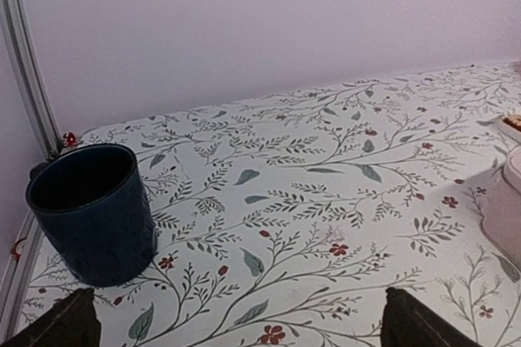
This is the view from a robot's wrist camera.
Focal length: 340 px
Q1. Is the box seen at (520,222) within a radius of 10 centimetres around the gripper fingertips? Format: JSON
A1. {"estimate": false}

